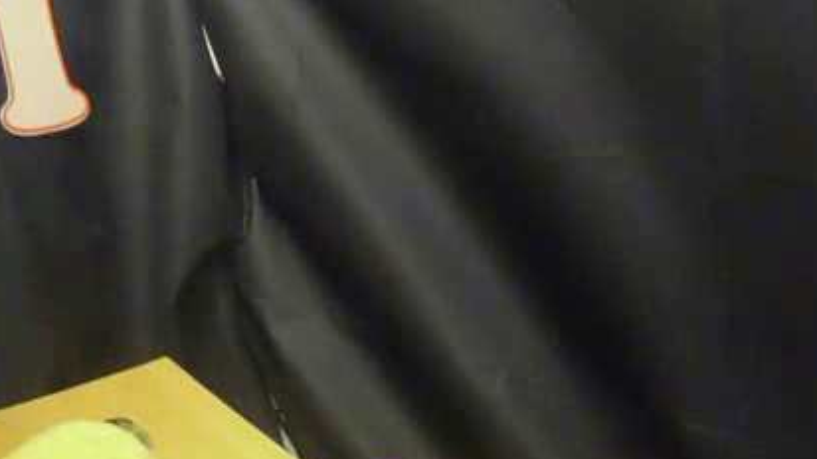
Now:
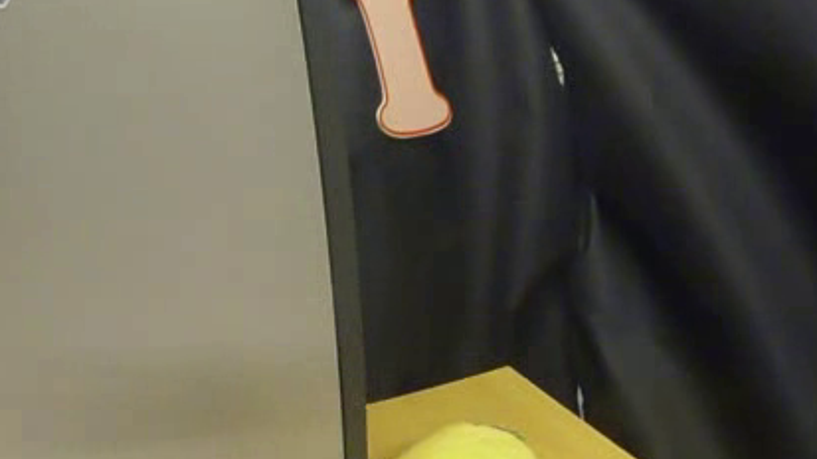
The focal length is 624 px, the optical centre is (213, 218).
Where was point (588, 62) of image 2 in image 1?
[236, 47]
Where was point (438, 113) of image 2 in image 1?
[74, 108]
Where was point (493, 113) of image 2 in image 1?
[143, 103]
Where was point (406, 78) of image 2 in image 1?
[38, 74]
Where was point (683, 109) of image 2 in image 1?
[328, 88]
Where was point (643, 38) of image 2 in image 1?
[290, 19]
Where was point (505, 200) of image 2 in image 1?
[153, 190]
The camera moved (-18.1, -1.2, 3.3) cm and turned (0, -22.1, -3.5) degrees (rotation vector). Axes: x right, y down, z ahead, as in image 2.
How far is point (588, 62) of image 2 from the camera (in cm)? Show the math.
Match in image 1: (236, 47)
Lens distortion: too large to triangulate
Depth by eye ≈ 83.7 cm
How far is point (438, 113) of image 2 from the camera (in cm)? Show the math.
Match in image 1: (74, 108)
Lens distortion: too large to triangulate
Depth by eye ≈ 88.4 cm
